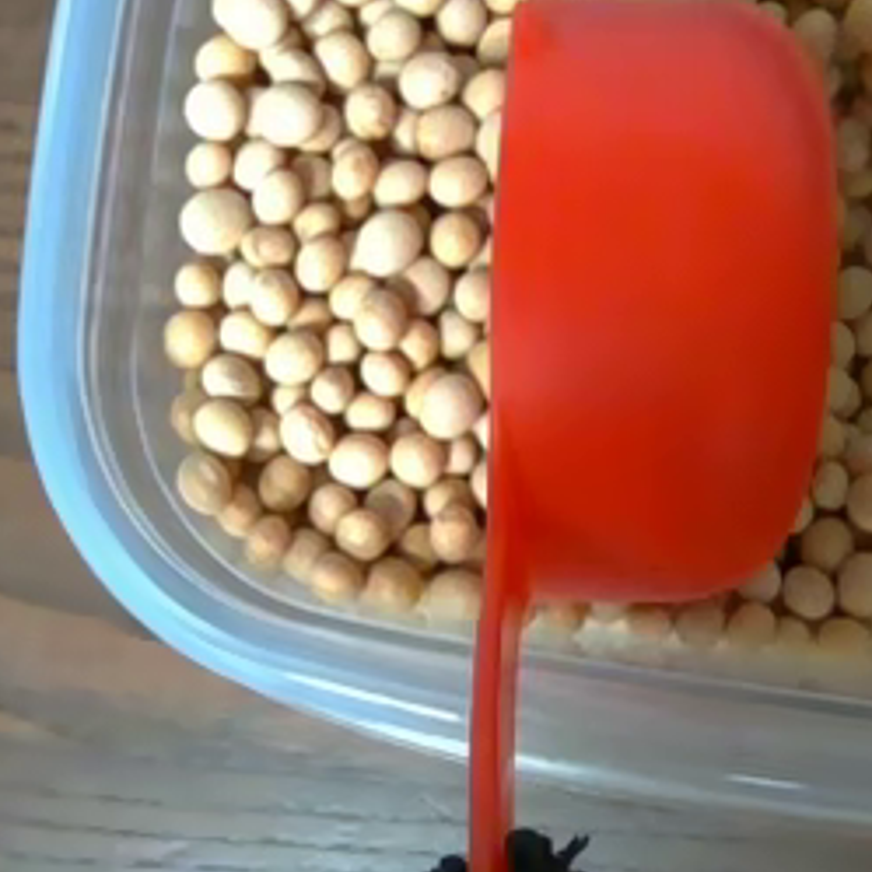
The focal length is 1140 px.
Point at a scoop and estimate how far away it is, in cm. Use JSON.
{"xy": [670, 152], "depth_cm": 10.3}
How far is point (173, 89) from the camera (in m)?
0.132
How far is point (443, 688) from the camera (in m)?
0.120
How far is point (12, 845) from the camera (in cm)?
20.6
